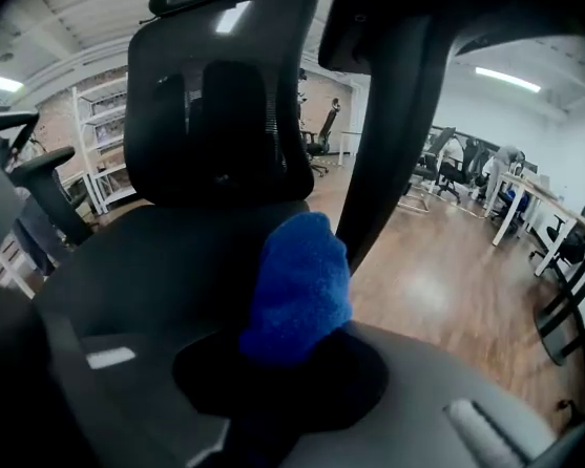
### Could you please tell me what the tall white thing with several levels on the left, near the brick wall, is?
It is a white shelving unit.

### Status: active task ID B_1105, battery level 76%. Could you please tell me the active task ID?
The active task ID is B_1105.

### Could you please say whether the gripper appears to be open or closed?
It is hard to say for certain, because the gripper's jaws can't be clearly made out in this picture.

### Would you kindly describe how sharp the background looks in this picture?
The background looks rather soft and lacks fine detail.

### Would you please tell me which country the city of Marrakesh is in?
Marrakesh is in Morocco.

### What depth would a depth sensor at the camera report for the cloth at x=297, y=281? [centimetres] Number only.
8.1

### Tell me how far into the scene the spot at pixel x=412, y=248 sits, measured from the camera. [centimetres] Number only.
107.1

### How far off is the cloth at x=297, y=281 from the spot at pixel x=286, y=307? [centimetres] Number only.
1.5

